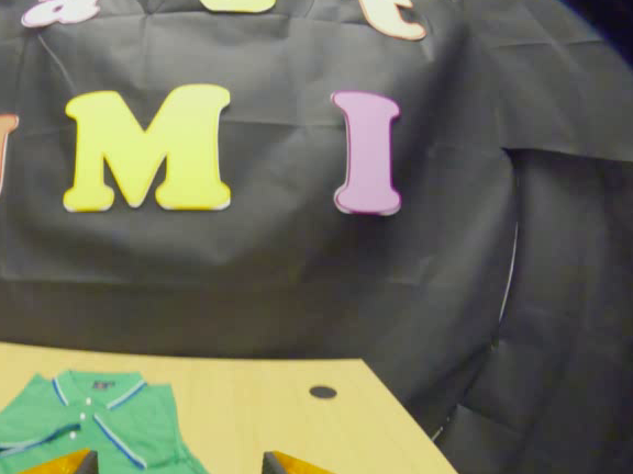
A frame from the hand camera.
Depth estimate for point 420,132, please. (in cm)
Around 80.9 cm

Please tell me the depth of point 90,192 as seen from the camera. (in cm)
Around 61.2 cm

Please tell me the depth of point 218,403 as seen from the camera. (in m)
Around 0.501 m

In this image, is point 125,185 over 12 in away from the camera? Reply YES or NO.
YES

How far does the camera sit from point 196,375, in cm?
Around 58.1 cm

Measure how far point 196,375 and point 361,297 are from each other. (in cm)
Around 39.7 cm

